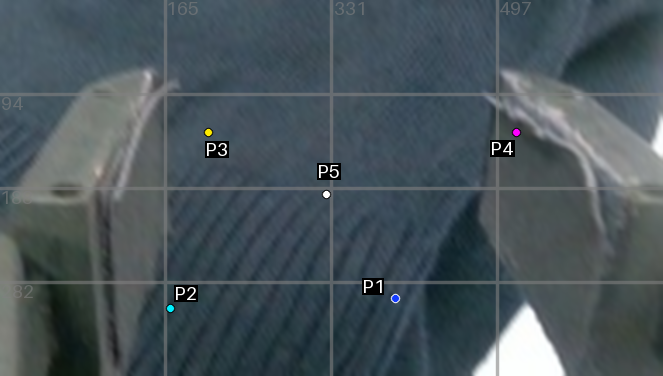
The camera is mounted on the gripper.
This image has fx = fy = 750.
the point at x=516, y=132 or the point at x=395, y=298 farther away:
point at x=395, y=298
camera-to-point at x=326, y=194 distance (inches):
6.4
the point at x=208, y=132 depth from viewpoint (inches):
7.1
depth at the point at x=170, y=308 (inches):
5.1
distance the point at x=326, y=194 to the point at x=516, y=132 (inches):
2.8
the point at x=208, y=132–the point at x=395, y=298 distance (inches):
2.8
